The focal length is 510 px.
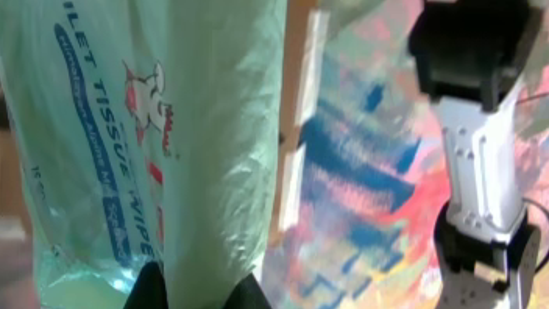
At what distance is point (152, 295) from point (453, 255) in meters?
0.612

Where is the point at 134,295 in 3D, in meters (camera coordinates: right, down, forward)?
(-0.021, 0.022, 0.077)

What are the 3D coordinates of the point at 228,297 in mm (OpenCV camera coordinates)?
(-7, 22, 79)

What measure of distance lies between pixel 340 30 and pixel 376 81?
13.6 centimetres

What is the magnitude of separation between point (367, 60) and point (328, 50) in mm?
86

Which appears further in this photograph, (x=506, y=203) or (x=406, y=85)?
(x=406, y=85)

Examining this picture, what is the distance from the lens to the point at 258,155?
7.5 cm

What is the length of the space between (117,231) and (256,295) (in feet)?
0.152

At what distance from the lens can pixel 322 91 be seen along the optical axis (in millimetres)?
1079

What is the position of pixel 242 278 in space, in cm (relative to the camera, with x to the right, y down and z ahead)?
(-0.5, 1.9, 8.1)

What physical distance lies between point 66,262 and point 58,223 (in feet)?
0.033

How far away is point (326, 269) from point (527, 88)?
58.5cm

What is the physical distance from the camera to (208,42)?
0.069 m

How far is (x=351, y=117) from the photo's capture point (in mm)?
1114

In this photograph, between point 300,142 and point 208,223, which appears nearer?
point 208,223

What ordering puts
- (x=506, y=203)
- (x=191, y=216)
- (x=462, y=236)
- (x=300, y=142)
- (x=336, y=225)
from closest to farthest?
(x=191, y=216) → (x=506, y=203) → (x=462, y=236) → (x=300, y=142) → (x=336, y=225)

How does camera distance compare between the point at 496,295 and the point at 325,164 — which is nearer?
the point at 496,295

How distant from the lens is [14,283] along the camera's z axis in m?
1.021

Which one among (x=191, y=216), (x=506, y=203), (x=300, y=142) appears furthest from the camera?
(x=300, y=142)

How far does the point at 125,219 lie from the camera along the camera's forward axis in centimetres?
10.9

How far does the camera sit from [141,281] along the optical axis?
0.266ft

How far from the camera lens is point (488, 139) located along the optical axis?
497 millimetres

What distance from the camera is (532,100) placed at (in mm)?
1184
